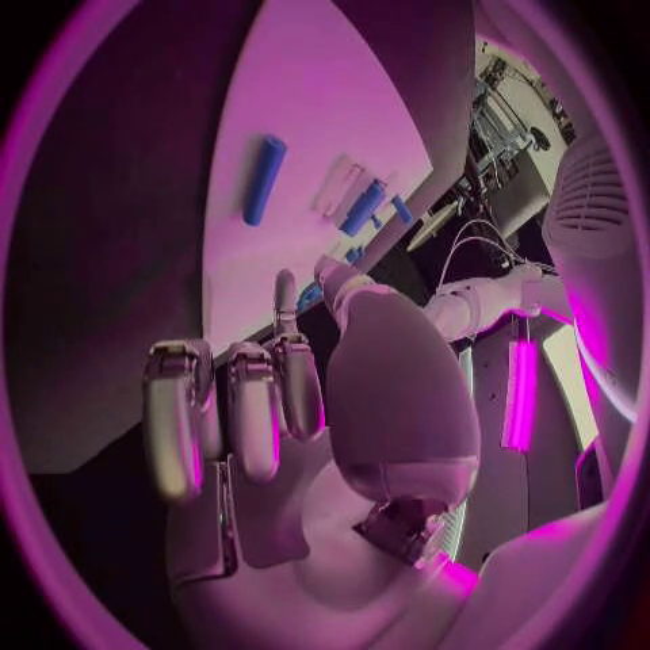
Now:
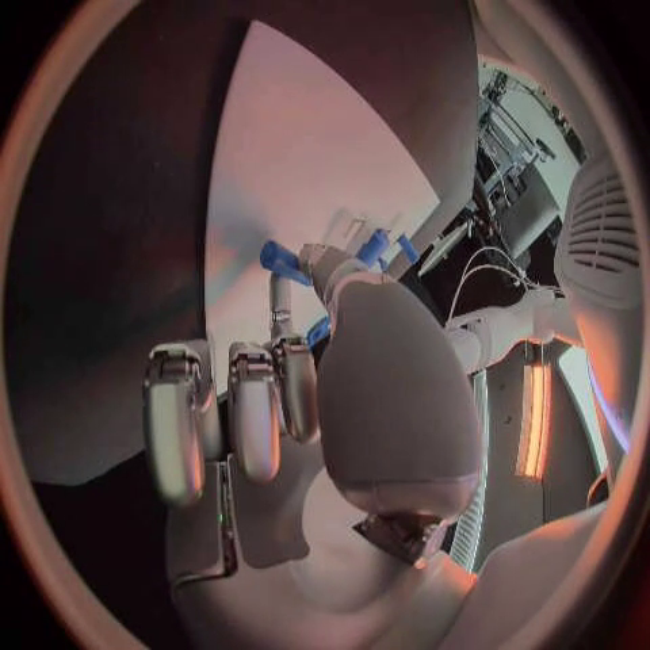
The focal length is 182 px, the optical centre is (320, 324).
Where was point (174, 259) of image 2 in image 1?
[181, 179]
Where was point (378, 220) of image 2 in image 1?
[377, 172]
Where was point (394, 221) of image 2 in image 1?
[391, 177]
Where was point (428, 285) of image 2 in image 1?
[416, 260]
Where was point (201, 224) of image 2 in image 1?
[213, 144]
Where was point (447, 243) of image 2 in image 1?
[436, 220]
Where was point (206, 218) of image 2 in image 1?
[220, 138]
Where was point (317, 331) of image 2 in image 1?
[308, 294]
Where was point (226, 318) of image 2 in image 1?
[225, 259]
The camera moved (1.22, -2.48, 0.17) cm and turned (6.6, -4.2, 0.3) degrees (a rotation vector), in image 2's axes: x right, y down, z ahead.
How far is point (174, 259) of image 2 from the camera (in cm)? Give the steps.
In image 1: (181, 179)
Lens distortion: too large to triangulate
Depth ≈ 8.1 cm
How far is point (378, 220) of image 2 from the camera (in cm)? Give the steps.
In image 1: (377, 172)
Lens distortion: too large to triangulate
Depth ≈ 19.4 cm
